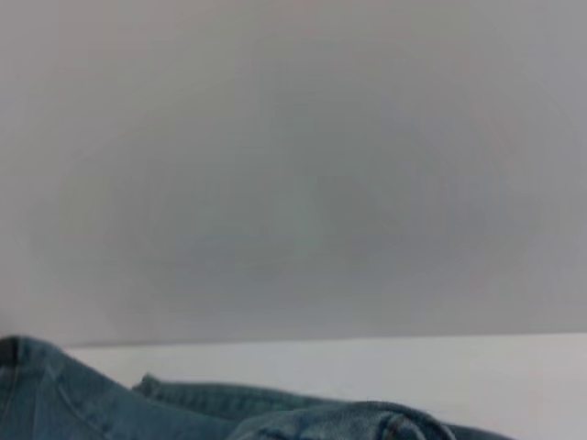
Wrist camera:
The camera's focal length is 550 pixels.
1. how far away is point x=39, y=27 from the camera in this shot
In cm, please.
~50.6 cm.
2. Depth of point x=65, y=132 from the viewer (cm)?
~56.5 cm.
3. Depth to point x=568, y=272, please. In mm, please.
~371 mm.
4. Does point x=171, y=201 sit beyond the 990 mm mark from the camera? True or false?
False.
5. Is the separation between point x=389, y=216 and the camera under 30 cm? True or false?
False.
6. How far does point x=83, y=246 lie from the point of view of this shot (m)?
~0.652 m.
